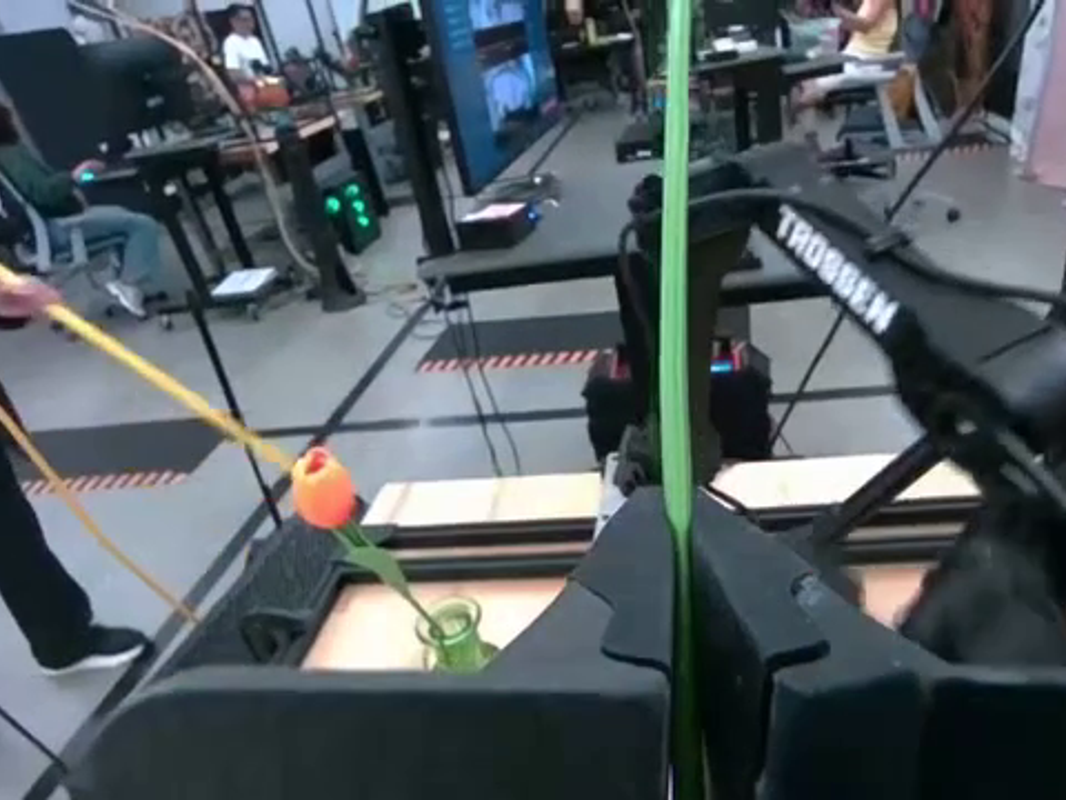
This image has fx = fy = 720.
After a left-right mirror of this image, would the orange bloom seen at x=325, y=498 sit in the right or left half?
right
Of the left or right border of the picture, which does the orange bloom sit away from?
right
